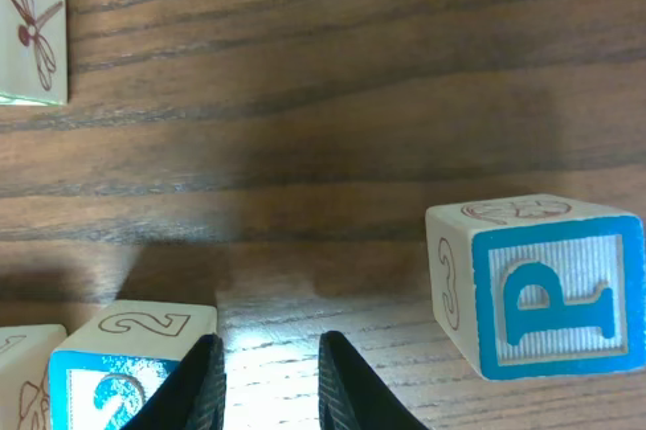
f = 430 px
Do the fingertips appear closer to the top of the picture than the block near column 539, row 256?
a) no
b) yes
a
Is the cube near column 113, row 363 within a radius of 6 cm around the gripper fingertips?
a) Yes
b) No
a
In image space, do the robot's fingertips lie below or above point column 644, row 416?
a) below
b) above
b
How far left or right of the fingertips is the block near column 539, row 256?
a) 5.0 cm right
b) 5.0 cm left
a
